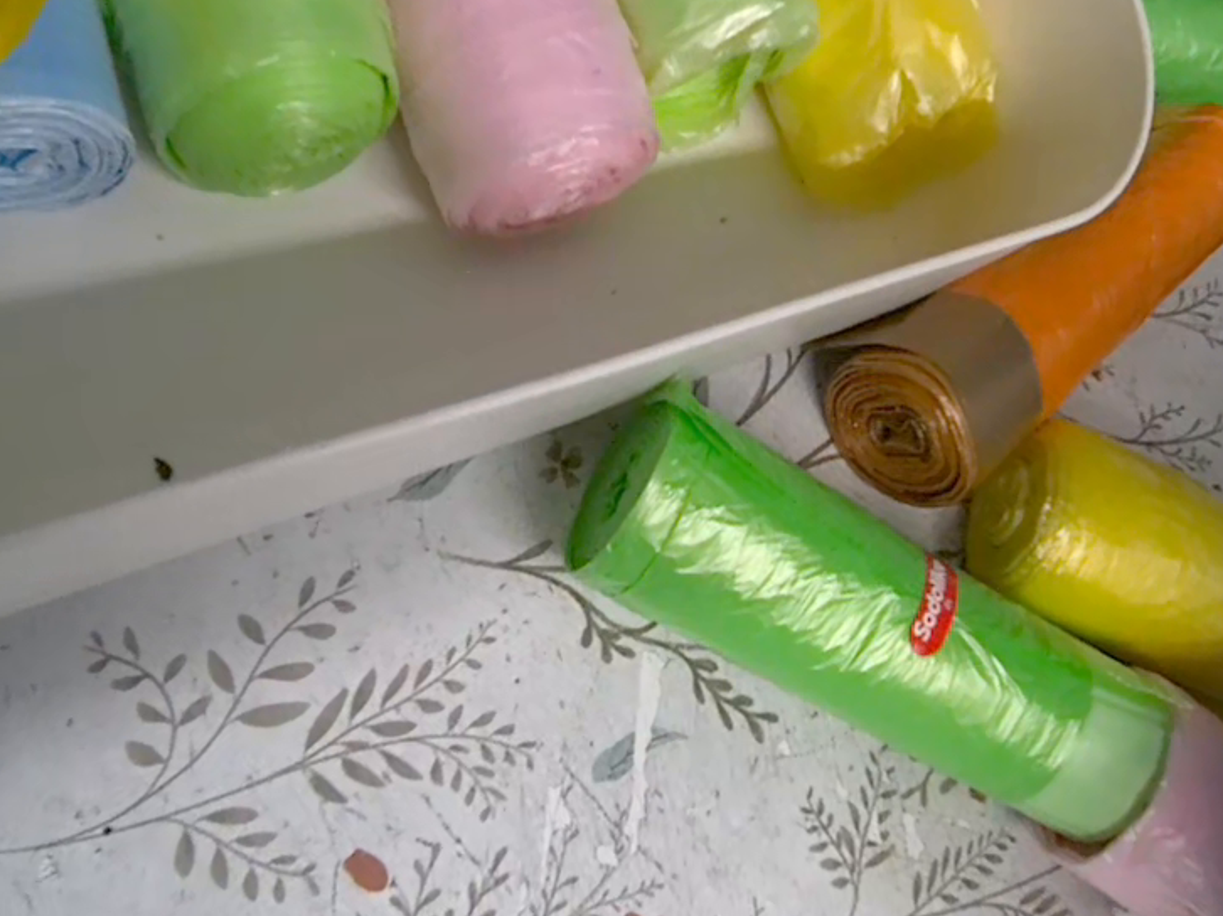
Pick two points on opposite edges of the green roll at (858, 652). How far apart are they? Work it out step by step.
True size ≈ 3.8 cm
Edge pixels: (824, 707), (922, 552)
Apparent size = √((922 - 824)² + (707 - 552)²) = 183 px
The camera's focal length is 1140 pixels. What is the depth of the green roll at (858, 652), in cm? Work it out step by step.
Depth = focal length · true size / apparent size = 1140 · 3.8 / 183 = 23.7 cm
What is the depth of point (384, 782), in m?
0.23
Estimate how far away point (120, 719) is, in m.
0.21
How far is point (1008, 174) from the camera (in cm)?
27.7
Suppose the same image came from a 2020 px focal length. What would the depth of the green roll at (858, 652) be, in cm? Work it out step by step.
Depth = focal length · true size / apparent size = 2020 · 3.8 / 183 = 41.9 cm
